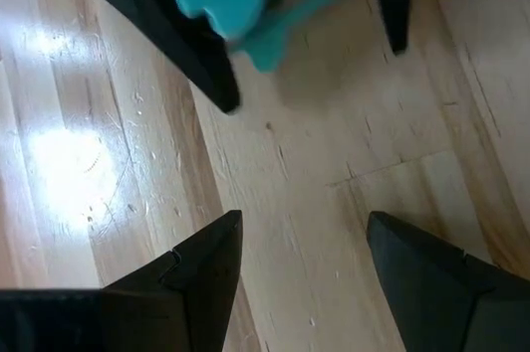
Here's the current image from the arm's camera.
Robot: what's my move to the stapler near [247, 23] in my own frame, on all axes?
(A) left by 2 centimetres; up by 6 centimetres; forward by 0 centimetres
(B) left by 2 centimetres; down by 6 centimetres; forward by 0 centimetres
(A)
